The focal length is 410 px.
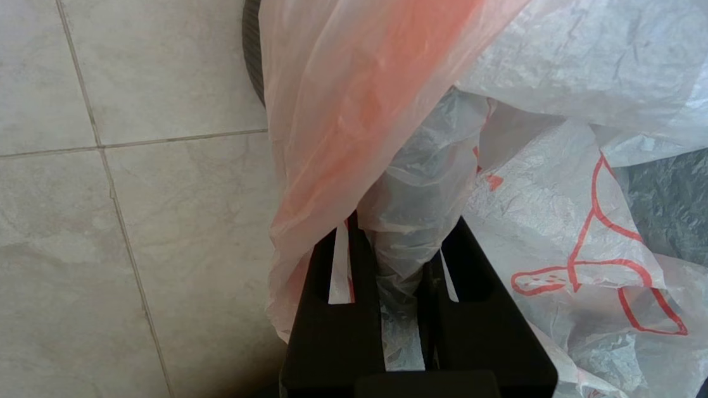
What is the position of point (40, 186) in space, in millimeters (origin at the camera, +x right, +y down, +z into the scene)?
(-253, -10, 325)

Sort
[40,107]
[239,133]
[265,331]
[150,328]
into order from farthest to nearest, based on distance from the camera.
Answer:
[265,331], [150,328], [239,133], [40,107]

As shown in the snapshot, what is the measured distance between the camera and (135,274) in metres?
0.390

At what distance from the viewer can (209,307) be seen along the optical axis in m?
0.439

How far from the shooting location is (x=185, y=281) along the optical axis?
0.413 meters

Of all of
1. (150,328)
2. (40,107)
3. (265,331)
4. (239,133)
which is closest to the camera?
(40,107)

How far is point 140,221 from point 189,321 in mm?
132

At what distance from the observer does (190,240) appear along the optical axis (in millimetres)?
396

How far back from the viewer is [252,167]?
387 millimetres

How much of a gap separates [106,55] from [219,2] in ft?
0.307

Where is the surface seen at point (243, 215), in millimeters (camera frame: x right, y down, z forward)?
(-110, 16, 406)

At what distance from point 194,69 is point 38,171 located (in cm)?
14.7

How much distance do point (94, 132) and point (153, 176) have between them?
0.057 metres

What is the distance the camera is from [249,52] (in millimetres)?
338

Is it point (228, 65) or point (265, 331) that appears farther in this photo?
point (265, 331)

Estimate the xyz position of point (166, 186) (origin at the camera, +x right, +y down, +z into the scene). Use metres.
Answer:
(-0.168, -0.011, 0.364)

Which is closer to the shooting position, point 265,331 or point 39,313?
point 39,313

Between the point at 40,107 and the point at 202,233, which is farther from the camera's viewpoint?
the point at 202,233

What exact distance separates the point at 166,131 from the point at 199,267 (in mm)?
143

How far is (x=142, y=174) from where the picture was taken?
351 mm

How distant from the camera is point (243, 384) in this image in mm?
508

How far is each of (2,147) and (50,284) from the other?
13.0 centimetres

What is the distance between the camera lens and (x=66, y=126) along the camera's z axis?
0.313m
